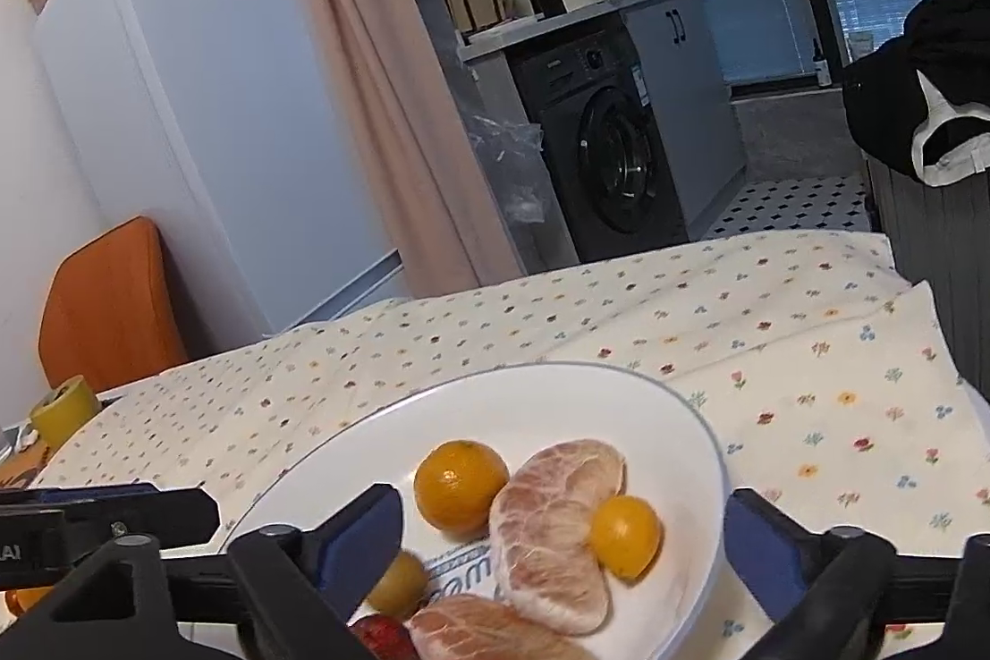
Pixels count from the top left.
Input: So which is further, the white plate or the small red fruit seen at (385,637)?
Output: the white plate
Input: What's the actual width across the small orange fruit seen at (459,479) (mm)?
Output: approximately 32 millimetres
